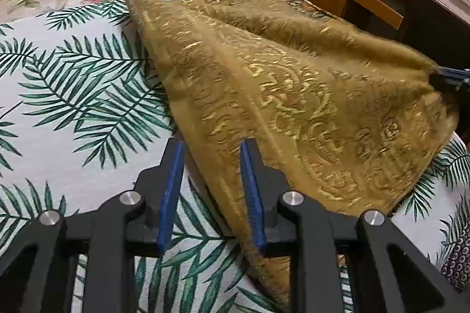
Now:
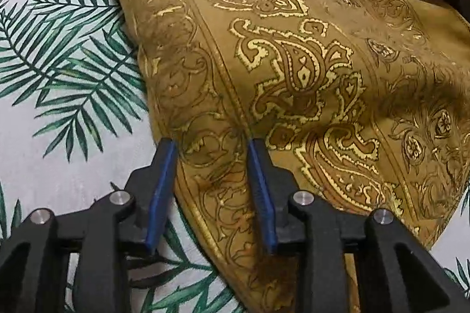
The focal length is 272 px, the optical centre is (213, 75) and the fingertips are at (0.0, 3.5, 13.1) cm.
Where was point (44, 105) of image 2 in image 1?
[80, 131]
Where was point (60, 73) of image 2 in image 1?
[91, 109]
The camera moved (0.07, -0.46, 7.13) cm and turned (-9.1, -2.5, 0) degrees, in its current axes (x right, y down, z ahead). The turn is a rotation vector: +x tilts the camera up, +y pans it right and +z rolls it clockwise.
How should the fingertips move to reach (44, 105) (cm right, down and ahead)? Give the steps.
Match in image 1: (80, 131)
Lens distortion: too large to triangulate
Estimated depth ≈ 13.6 cm
Right of the camera ≈ -9.9 cm
Down from the camera ≈ 1.7 cm
Offset = (right, down, depth) - fingertips = (-9.9, 1.7, 13.6) - (0.0, 3.5, 13.1) = (-9.9, -1.8, 0.5) cm
Would the fingertips close on that exact spot? no
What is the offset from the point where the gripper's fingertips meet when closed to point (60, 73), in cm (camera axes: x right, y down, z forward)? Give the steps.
Match in image 1: (91, 109)
Lens distortion: too large to triangulate
Estimated depth ≈ 15.3 cm
Right of the camera ≈ -9.7 cm
Down from the camera ≈ -0.2 cm
Offset = (right, down, depth) - fingertips = (-9.7, -0.2, 15.3) - (0.0, 3.5, 13.1) = (-9.7, -3.7, 2.2) cm
Would the fingertips close on that exact spot? no
